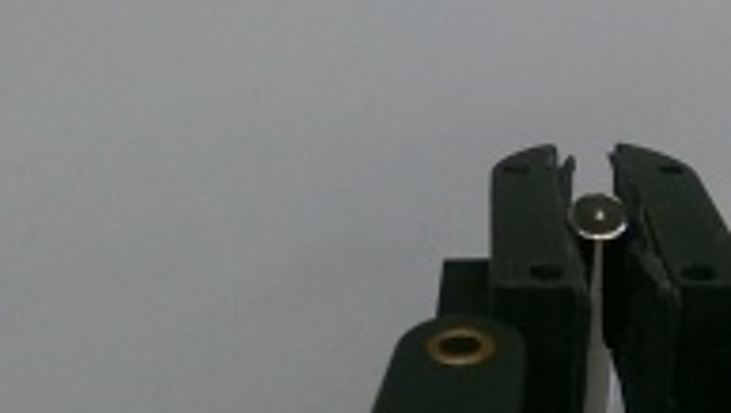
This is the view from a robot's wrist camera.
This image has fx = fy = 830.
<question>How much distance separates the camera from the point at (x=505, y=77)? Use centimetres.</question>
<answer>19.2 cm.</answer>
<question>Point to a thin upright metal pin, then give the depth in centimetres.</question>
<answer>(x=600, y=214), 9.0 cm</answer>
